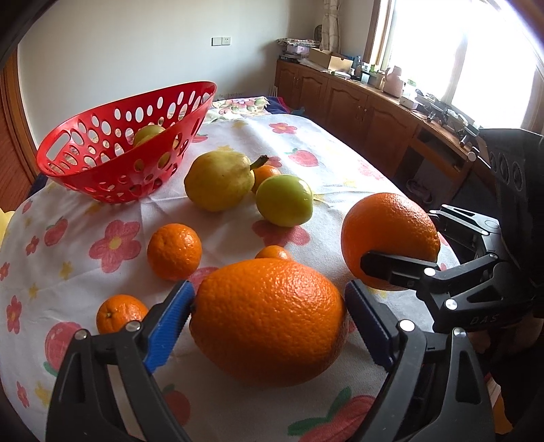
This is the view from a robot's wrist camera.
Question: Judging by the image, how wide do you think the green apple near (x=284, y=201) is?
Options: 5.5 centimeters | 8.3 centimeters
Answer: 5.5 centimeters

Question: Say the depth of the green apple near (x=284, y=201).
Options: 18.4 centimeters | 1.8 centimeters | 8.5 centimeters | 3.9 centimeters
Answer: 18.4 centimeters

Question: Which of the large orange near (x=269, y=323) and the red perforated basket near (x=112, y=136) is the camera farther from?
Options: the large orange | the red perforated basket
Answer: the red perforated basket

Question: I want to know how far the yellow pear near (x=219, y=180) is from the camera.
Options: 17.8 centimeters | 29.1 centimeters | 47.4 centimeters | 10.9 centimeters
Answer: 17.8 centimeters

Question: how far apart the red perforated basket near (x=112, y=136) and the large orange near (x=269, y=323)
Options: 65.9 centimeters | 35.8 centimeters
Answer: 35.8 centimeters

